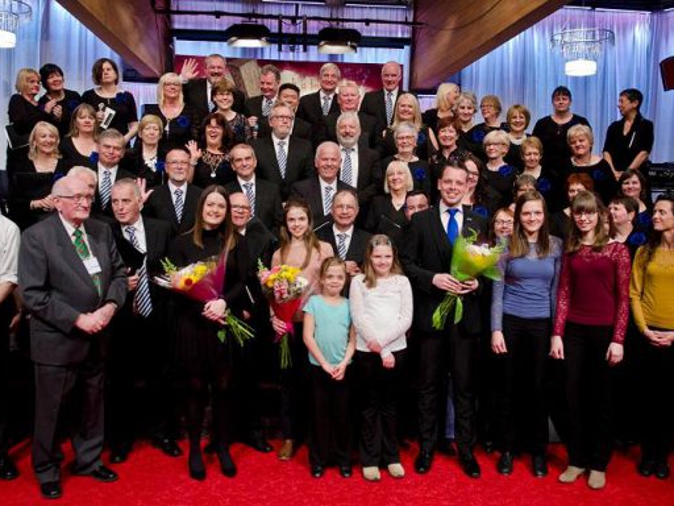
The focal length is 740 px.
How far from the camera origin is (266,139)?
567 cm

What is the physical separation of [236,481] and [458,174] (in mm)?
2176

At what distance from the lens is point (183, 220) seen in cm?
486

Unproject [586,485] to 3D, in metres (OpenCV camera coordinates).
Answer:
(1.42, 1.32, 4.23)

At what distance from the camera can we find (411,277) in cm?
444

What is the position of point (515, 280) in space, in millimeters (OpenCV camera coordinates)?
(1048, 159, 4371)

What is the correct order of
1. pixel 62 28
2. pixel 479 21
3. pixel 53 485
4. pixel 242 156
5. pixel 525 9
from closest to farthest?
pixel 53 485
pixel 242 156
pixel 525 9
pixel 479 21
pixel 62 28

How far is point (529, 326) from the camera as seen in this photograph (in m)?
4.33

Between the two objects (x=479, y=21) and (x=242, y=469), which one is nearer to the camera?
(x=242, y=469)

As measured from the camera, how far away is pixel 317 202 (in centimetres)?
516

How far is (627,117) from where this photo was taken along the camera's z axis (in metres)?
6.69

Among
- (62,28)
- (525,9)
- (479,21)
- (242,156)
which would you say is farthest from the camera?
(62,28)

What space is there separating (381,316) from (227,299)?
2.89ft

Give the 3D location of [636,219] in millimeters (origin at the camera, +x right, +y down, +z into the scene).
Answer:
(2031, -228, 5044)

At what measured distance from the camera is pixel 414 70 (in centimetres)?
1213

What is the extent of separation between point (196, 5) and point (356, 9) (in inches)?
104

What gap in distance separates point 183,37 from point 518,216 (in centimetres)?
921

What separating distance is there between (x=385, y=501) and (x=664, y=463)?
1.76 metres

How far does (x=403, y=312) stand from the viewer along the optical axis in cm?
428

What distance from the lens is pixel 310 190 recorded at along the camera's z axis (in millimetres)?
5184

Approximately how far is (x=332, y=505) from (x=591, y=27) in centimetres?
1064

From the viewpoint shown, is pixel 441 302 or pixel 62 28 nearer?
pixel 441 302

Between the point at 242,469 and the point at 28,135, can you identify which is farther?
the point at 28,135
